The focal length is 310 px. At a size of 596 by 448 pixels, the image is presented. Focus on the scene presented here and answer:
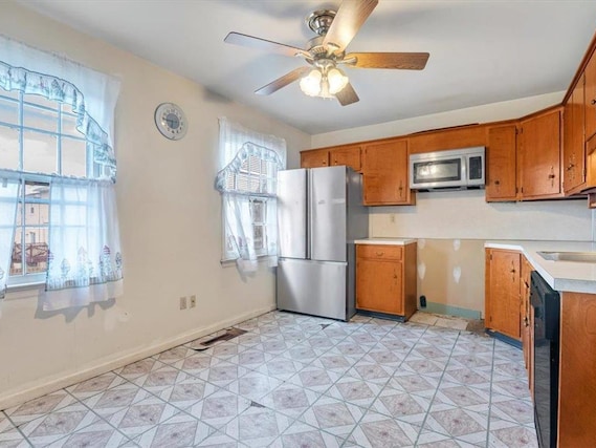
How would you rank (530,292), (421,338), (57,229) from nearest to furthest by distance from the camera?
(530,292), (57,229), (421,338)

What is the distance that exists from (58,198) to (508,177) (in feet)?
12.7

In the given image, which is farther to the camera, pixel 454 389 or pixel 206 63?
pixel 206 63

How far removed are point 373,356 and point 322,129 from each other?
3.15 meters

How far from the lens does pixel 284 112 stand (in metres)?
3.82

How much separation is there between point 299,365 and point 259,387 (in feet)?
1.38

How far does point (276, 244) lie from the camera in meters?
3.91

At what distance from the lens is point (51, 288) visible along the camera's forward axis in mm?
2028

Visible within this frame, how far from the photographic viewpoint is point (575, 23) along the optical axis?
2.05m

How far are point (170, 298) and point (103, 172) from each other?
1.19m

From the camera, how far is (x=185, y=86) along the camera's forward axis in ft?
9.64

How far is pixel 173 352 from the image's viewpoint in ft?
8.93

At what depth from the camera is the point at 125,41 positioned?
92.1 inches

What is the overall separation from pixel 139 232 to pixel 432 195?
3.26 metres

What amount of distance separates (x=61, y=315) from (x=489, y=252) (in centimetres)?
357

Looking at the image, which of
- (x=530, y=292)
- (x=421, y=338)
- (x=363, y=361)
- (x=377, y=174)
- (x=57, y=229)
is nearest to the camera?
(x=530, y=292)

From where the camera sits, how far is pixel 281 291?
12.9 feet

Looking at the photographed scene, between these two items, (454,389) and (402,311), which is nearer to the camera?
(454,389)

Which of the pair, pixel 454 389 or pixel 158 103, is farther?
pixel 158 103

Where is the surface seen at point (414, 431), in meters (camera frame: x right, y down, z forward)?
(0.62, 1.11, 1.66)

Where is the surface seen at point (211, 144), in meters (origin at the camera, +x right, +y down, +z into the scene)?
(-0.88, -0.81, 3.18)

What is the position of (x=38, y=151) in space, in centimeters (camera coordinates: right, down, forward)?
(-168, -47, 204)

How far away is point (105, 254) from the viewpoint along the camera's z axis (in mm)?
2264
